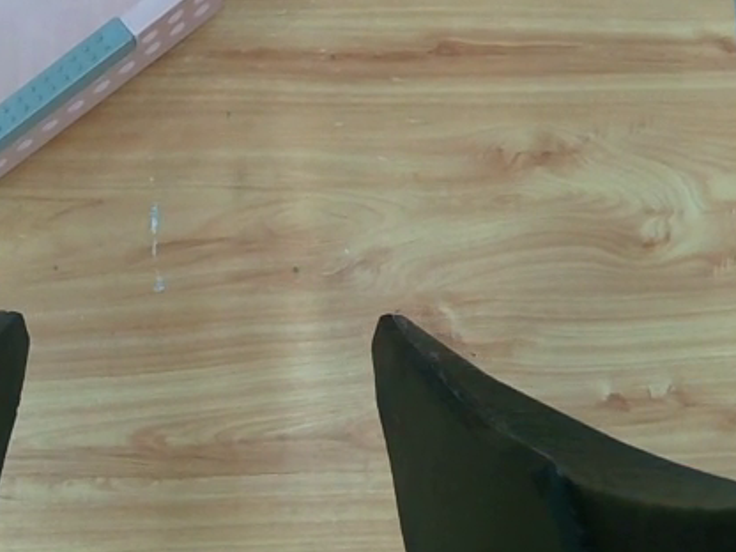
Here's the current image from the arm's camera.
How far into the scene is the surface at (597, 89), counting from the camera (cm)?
Approx. 39.3 cm.
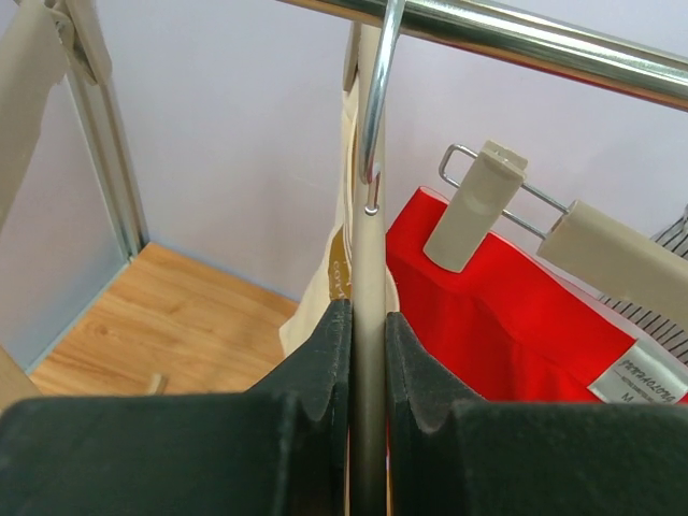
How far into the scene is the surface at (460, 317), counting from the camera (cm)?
Approx. 21.3 cm.
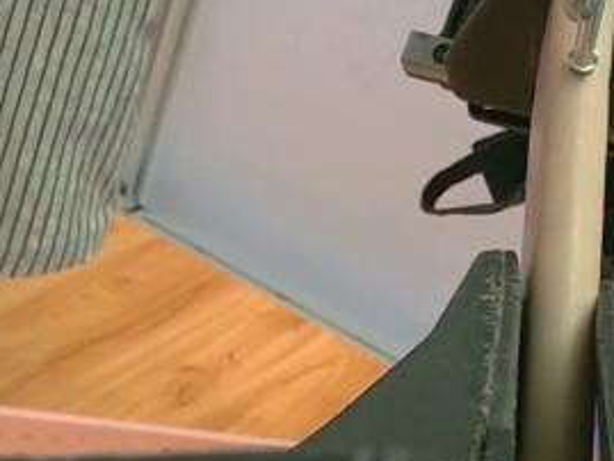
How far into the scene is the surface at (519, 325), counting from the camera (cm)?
Approx. 11.9 cm.
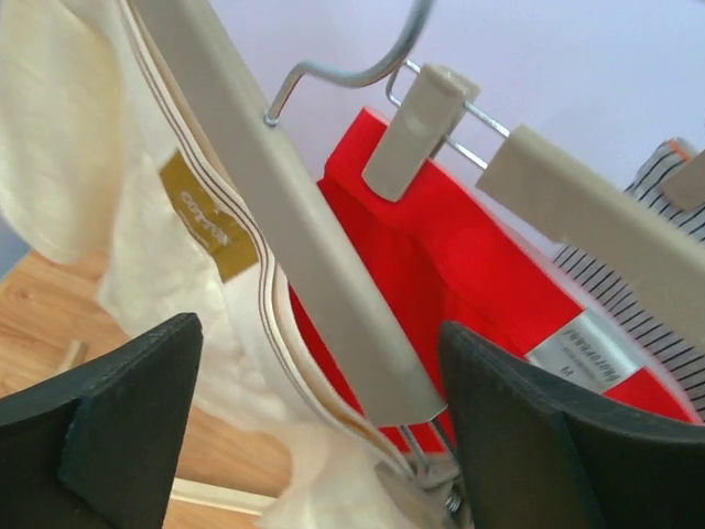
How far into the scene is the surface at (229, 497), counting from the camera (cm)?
Approx. 48.1 cm.
